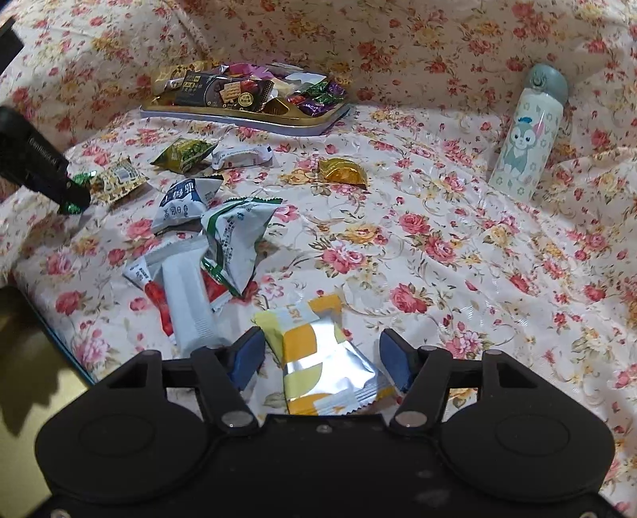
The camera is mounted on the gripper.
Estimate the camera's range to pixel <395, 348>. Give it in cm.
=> 11.4
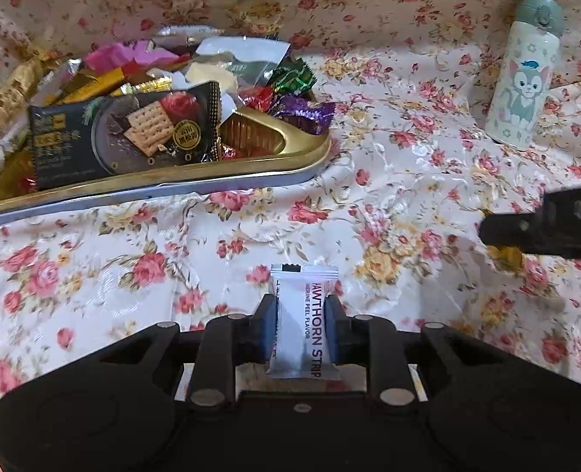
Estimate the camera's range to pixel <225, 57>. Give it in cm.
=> 23.6
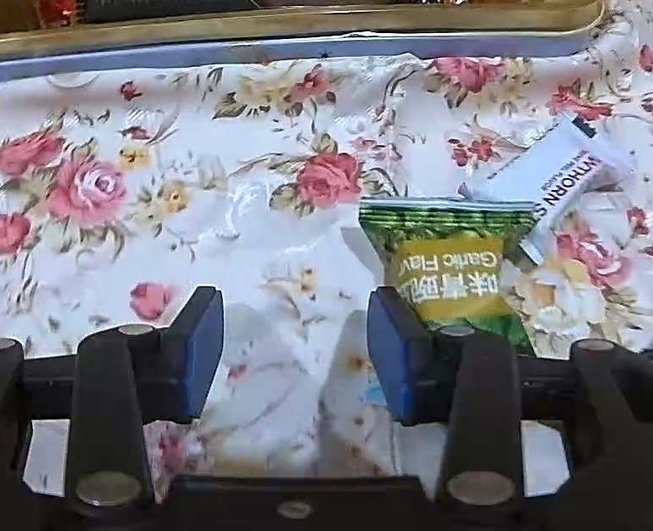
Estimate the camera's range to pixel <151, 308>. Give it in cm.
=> 18.6
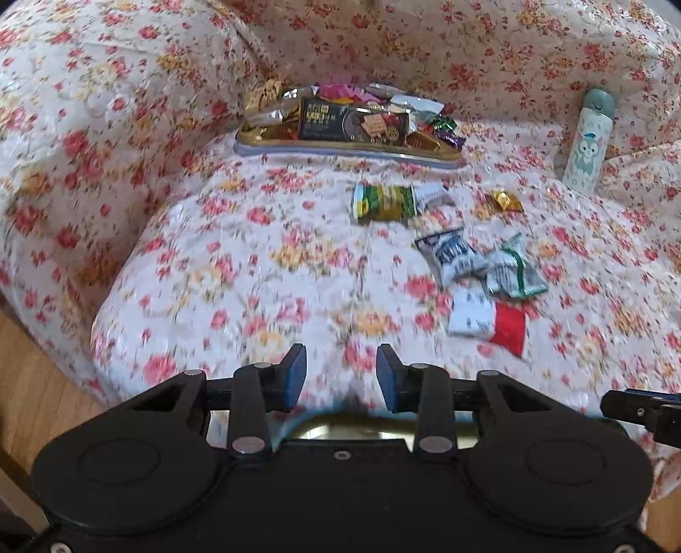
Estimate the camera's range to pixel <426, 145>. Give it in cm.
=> 38.8
